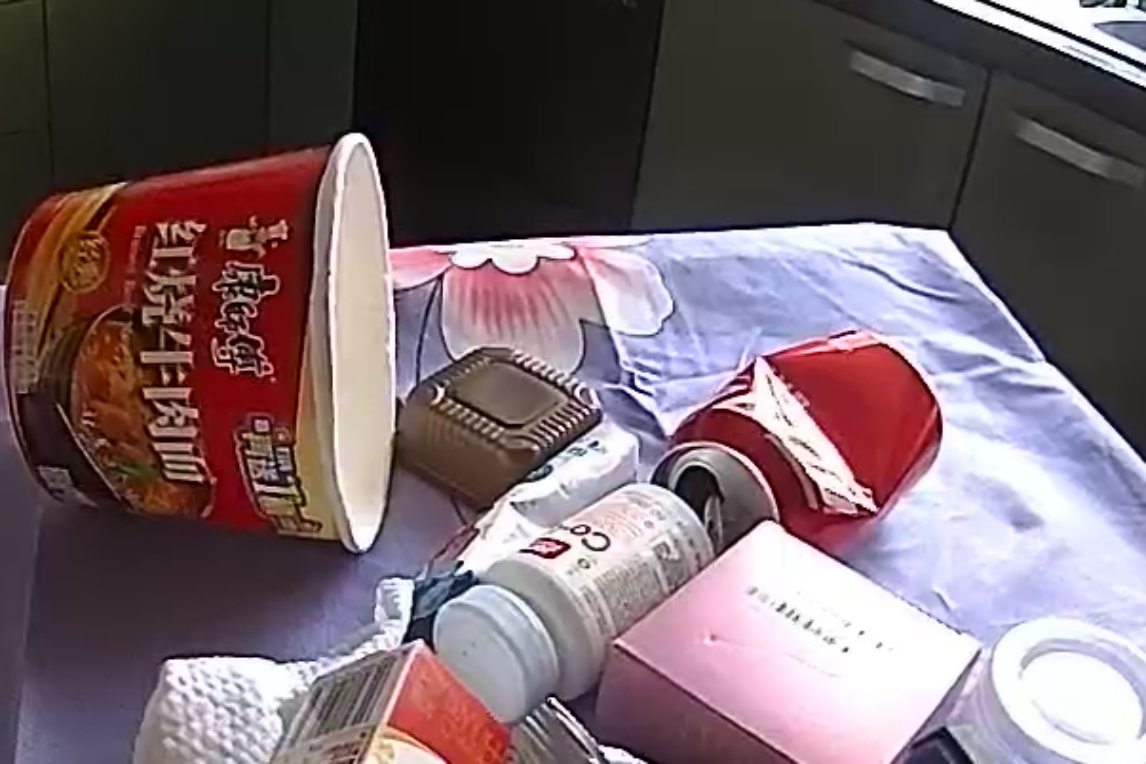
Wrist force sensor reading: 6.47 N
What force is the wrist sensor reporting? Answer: 6.47 N
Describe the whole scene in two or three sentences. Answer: A table covered with a pale purple floral cloth holds a jumble of items, including a red paper noodle tub lying on its side, a dented red can, a brown block-shaped object, a white bottle and a pink box. More things are crowded along the near edge, such as a white knitted item, an orange and white box and a round white lid. Dark cabinets with metal handles stand behind the table.
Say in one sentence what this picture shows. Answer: It shows a cluttered table in what looks like a kitchen, with food packaging, a crushed drink can, a bottle and boxes on a flowered tablecloth.
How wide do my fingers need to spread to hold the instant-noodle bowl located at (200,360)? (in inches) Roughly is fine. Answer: about 4in
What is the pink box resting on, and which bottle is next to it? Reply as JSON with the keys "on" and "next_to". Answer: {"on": "table with a floral cloth", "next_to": "white bottle"}
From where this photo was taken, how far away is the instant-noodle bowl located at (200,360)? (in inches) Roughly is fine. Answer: about 13in
